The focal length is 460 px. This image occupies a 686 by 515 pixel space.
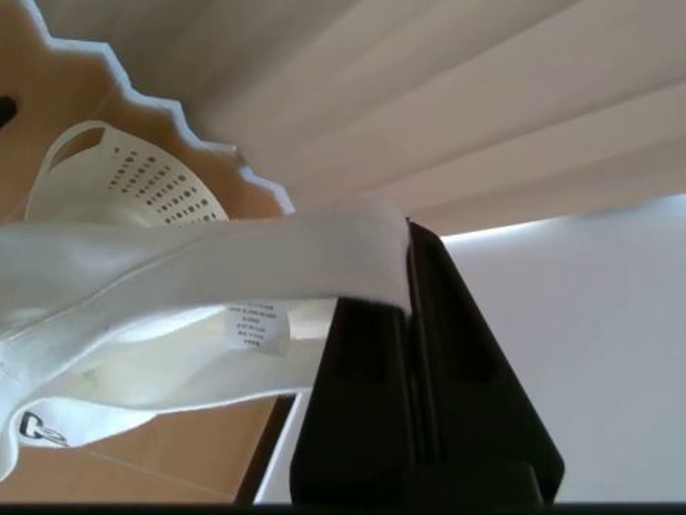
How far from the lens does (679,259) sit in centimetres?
81.4

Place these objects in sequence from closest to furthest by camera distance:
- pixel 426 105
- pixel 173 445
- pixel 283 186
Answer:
pixel 426 105 → pixel 173 445 → pixel 283 186

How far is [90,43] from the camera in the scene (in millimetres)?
1181

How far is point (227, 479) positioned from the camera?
128.7cm

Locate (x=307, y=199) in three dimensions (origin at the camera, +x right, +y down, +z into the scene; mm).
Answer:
(-108, -182, 1469)

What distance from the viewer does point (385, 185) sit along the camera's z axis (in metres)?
1.244

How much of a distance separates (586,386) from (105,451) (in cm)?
106.2

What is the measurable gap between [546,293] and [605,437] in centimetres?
31.6

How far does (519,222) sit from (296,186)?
667mm

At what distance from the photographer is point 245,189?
4.634 feet

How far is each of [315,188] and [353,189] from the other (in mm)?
145

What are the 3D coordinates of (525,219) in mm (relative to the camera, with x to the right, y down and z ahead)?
(446, -92, 1118)

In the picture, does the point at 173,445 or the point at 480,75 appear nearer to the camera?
the point at 480,75

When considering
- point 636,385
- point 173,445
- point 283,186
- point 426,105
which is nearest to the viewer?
point 636,385

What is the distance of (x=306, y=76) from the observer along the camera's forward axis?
1004 millimetres

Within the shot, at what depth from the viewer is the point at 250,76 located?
1.082m

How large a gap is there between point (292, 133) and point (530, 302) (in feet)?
2.347

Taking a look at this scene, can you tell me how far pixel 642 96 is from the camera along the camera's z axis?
72.7 centimetres

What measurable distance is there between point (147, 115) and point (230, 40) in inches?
14.75

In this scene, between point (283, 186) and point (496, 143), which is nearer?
point (496, 143)

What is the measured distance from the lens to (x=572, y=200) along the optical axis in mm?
995

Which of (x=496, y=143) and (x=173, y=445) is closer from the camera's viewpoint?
(x=496, y=143)

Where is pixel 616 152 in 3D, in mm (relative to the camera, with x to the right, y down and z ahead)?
(514, -197, 849)
